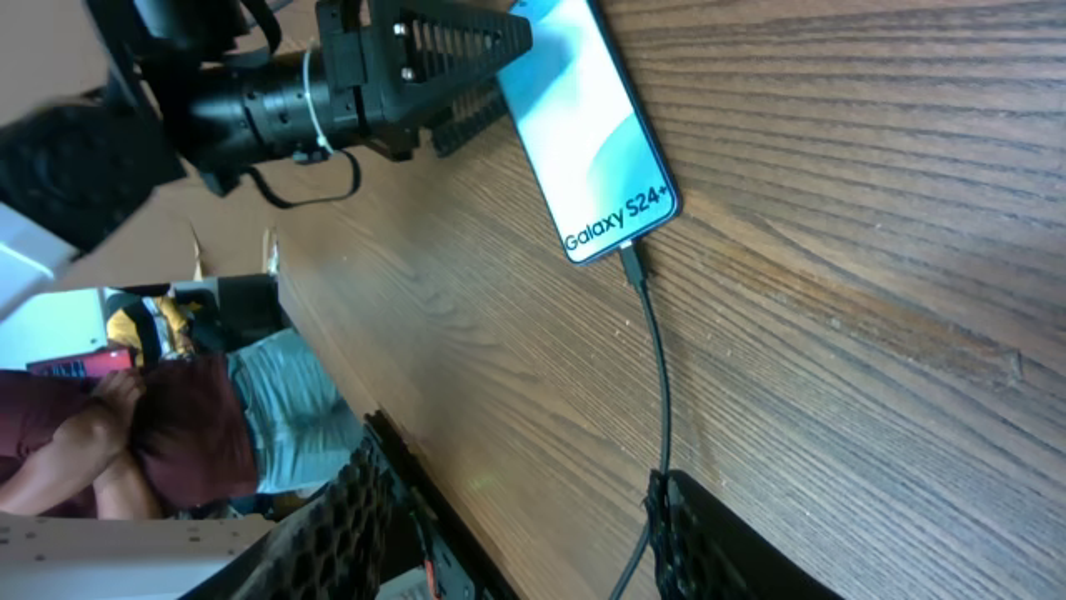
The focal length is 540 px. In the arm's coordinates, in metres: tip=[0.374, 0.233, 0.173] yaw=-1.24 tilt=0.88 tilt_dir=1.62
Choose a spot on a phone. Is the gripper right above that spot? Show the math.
Phone: pixel (593, 152)
Going straight down, the gripper lands at: (881, 325)
Gap right in the image ≈ -0.149 m
Gap up in the image ≈ 0.070 m
Image right, in the arm's axes = (cos(yaw), sin(yaw)) = (cos(-1.24), sin(-1.24)) = (0.325, -0.946)
Image up, in the arm's axes = (-sin(yaw), cos(yaw)) = (0.946, 0.325)
Move = gap right × image right + gap up × image up = -0.149 × (0.325, -0.946) + 0.070 × (0.946, 0.325) = (0.018, 0.164) m
Target = tip + move = (0.374, 0.233) + (0.018, 0.164) = (0.392, 0.397) m
Distance to move = √(0.018² + 0.164²) = 0.165 m
Lined up (within 0.02 m)? 0.165 ≥ 0.02, so no
